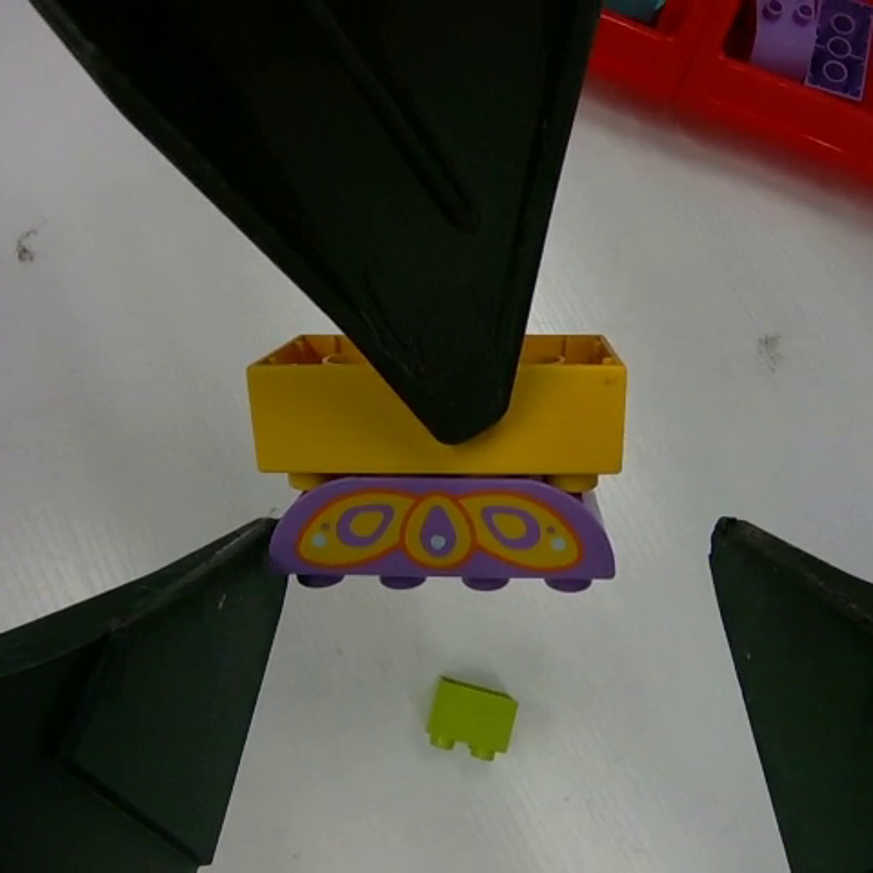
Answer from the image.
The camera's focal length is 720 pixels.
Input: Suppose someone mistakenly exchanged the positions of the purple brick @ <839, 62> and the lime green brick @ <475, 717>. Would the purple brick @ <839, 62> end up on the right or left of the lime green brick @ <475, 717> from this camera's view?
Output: left
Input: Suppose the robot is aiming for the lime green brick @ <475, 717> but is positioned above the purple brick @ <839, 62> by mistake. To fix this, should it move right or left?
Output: left
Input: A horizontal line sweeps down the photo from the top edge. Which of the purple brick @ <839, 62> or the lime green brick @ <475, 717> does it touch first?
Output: the purple brick
